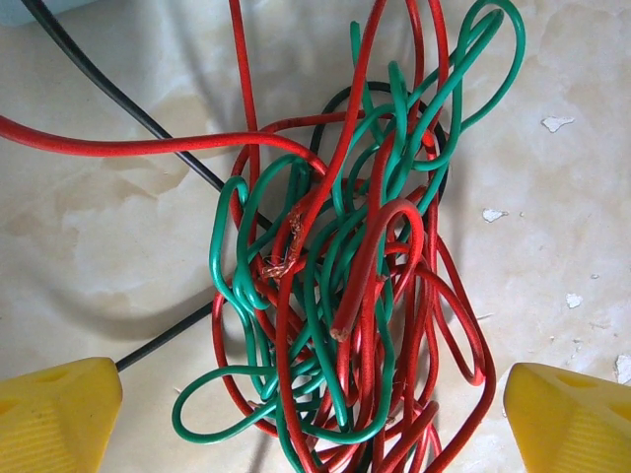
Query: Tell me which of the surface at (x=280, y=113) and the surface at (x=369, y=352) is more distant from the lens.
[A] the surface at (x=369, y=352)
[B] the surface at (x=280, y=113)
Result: B
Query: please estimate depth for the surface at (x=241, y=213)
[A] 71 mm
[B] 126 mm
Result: B
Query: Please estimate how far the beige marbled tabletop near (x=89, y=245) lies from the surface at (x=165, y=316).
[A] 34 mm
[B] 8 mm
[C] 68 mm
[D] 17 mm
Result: A
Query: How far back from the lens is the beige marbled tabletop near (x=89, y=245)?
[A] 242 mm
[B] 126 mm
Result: B
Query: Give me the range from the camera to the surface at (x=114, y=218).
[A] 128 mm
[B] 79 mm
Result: A
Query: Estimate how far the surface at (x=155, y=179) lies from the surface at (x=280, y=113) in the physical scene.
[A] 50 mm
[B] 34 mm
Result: A
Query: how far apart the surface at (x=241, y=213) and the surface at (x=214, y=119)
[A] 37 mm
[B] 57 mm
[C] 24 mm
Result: A
